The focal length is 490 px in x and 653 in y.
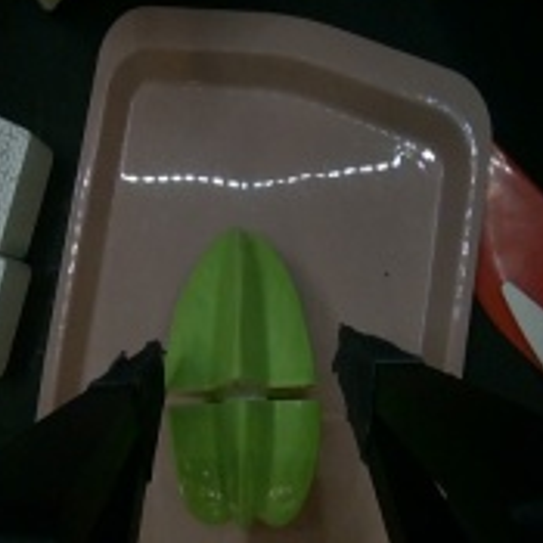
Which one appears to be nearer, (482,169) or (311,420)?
(311,420)

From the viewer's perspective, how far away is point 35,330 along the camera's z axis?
205 millimetres

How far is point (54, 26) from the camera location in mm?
215

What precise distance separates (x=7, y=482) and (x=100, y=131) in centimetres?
14.3

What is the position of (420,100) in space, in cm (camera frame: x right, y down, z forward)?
(5.7, -4.9, 19.6)

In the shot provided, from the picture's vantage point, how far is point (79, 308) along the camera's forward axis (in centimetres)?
19.4

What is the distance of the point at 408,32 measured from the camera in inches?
8.14

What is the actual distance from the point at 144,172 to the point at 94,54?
0.155ft

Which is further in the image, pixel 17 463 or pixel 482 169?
pixel 482 169

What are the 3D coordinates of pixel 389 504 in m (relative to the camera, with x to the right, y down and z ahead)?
(0.028, 0.041, 0.116)

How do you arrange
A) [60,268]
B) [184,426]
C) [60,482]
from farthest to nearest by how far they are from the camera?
[60,268]
[184,426]
[60,482]

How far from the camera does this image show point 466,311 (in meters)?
0.190

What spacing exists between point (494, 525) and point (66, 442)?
0.240ft

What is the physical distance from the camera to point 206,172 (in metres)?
0.206

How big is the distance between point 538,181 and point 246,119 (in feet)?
0.382

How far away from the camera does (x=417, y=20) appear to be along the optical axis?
0.207 meters

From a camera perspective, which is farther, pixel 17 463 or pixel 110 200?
pixel 110 200

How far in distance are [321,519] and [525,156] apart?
0.134 metres

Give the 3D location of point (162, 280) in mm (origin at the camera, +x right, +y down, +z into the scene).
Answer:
(-46, 3, 203)

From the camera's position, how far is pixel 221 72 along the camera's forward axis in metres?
0.205

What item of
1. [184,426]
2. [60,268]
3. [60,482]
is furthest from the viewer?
[60,268]

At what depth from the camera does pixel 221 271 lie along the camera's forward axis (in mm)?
164
